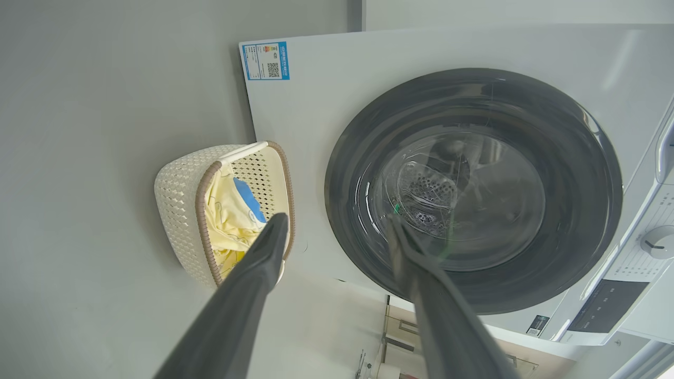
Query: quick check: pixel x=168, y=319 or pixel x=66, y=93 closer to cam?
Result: Pixel x=66, y=93
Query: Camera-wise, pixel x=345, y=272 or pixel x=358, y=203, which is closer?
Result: Pixel x=358, y=203
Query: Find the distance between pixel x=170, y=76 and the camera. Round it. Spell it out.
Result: Forty-two centimetres
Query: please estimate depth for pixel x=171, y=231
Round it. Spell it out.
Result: Forty centimetres
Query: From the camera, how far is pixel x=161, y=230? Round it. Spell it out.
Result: Forty-five centimetres
